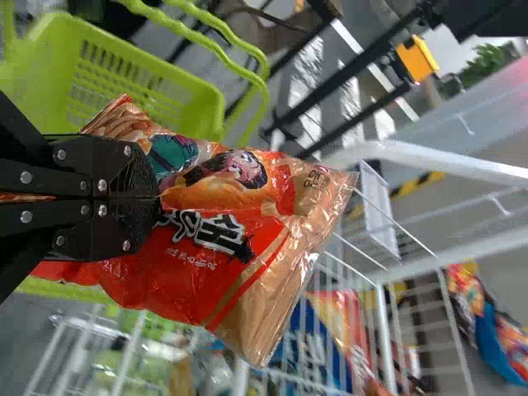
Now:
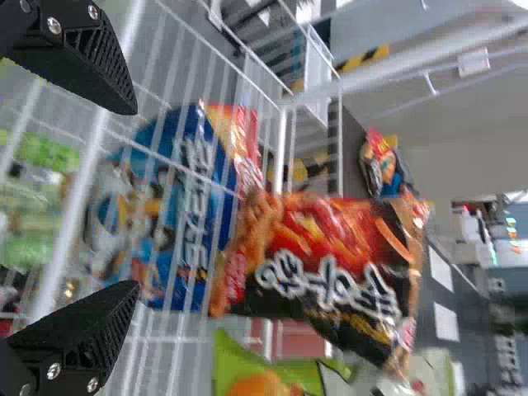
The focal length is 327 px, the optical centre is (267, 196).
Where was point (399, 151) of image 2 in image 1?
[482, 275]
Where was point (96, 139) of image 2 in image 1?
[243, 377]
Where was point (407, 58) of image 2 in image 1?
[507, 239]
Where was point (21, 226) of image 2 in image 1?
out of view
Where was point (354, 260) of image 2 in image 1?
out of view
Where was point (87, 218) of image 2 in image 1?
out of view
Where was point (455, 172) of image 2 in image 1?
out of view
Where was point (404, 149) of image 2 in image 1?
[487, 273]
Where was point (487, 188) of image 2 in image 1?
out of view
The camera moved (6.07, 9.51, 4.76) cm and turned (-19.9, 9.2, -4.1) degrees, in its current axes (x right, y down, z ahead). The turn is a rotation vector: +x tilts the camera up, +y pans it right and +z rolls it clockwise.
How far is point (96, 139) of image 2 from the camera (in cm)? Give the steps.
Match in image 1: (243, 377)
Lens distortion: small
Without the rotation = (243, 377) rotated by (19.9, -9.2, 4.1) degrees = (187, 247)
Disparity in y = 247 - 139 = 108 px
Pixels from centre = 247 - 196 = 51 px
Depth = (focal length * move down - pixels from centre * move ahead) / disparity = (327 * 9.51 - 51 * 4.76) / 108 = (3109.77 - 242.76) / 108 = 2867.01 / 108 = 26.5 cm
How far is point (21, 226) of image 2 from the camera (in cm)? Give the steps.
Match in image 1: out of view, so can't triangulate
Estimated depth: about 60.4 cm
